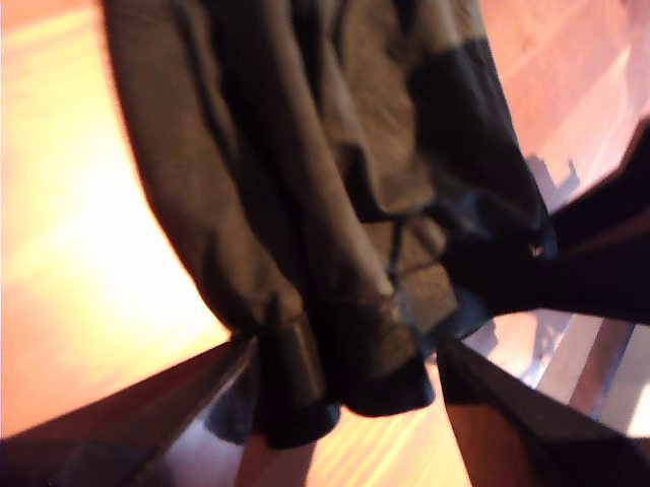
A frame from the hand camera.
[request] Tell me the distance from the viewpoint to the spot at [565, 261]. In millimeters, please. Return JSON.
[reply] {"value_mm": 174}
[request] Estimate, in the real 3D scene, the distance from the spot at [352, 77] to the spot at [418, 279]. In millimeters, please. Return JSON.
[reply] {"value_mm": 78}
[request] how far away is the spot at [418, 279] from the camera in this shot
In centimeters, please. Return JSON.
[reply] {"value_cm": 17.2}
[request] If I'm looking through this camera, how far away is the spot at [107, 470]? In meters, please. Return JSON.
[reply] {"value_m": 0.063}
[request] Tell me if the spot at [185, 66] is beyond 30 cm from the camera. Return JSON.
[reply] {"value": false}
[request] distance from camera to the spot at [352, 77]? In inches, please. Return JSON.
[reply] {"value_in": 6.5}
